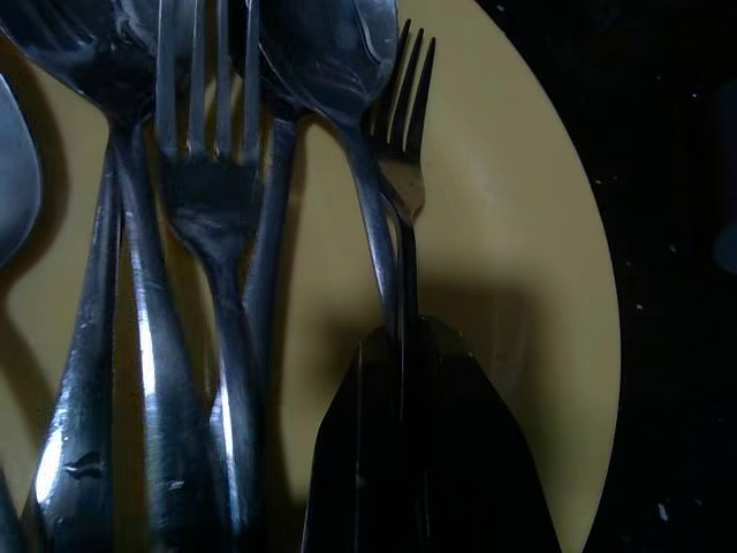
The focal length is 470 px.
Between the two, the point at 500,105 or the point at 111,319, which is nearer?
the point at 111,319

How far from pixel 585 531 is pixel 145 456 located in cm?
10.0

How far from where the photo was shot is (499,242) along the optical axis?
12.1 cm

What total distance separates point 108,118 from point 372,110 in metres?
0.056

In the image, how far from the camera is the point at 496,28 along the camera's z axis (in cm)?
12.3

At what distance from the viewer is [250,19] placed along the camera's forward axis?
0.100m

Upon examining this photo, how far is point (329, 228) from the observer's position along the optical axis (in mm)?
110

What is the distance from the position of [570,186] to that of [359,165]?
57 mm

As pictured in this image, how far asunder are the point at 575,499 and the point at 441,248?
6.8cm

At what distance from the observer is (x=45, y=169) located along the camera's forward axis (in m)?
0.099

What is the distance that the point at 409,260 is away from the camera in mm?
103

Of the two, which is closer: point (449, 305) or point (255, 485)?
point (255, 485)

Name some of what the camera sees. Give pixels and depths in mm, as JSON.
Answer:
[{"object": "small fork", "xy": [401, 173], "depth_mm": 108}]

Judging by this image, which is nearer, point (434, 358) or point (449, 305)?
point (434, 358)

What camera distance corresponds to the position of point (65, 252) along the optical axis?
9.8 centimetres

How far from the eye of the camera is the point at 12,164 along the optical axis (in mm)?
96

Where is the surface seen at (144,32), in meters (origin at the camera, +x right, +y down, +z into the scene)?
(-0.047, -0.049, 0.096)

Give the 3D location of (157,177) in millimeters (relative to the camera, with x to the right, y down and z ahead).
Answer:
(-45, -19, 98)
